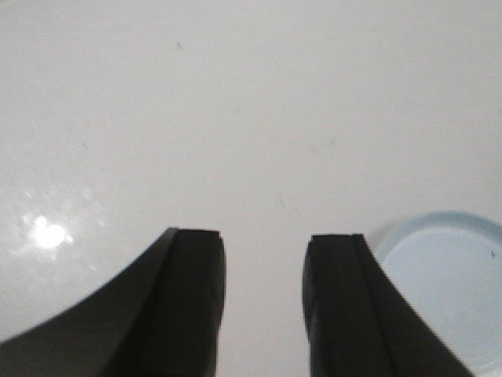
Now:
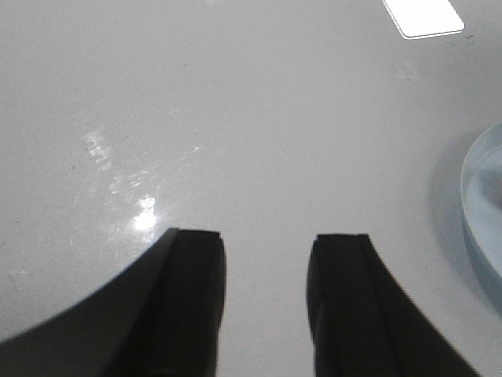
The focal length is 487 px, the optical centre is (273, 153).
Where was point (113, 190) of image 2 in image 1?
out of view
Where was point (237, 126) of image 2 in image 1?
hidden
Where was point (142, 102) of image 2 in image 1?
hidden
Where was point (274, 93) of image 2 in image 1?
hidden
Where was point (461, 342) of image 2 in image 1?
out of view
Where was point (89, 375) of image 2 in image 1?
on the gripper
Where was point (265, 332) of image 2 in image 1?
out of view
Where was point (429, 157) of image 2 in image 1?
hidden
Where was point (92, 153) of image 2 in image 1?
out of view
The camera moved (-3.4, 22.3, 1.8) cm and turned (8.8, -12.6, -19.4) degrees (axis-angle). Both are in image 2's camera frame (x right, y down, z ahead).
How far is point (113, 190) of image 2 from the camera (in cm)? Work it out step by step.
In image 1: out of view, so can't triangulate
Depth by eye ~ 35.8 cm
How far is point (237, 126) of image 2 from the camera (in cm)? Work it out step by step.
In image 1: hidden, so can't triangulate
Depth by eye ~ 40.1 cm
